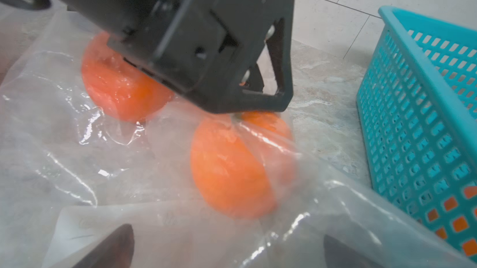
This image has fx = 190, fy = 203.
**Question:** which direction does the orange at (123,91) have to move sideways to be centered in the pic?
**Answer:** right

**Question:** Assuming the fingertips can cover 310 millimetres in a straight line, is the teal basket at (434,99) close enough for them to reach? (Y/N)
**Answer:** Y

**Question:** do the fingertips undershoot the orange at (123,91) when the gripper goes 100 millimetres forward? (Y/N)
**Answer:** N

